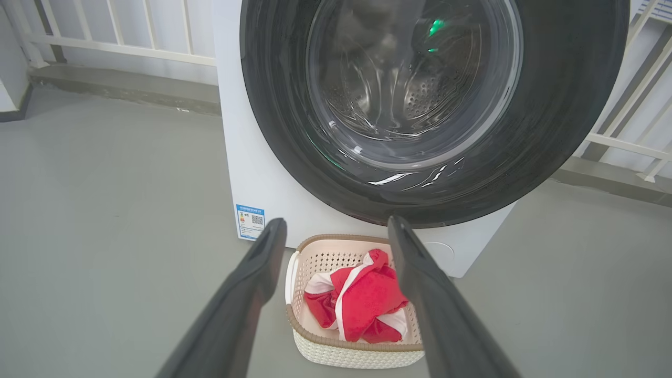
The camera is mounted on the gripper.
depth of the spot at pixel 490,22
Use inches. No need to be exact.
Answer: 14
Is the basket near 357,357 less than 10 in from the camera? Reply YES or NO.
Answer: NO.
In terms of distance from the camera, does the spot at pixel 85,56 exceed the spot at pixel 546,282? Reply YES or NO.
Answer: YES.
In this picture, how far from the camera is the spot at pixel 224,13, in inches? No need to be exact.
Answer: 15
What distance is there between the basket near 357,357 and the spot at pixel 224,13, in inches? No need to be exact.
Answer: 23
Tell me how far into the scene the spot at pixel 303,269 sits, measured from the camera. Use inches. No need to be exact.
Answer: 21
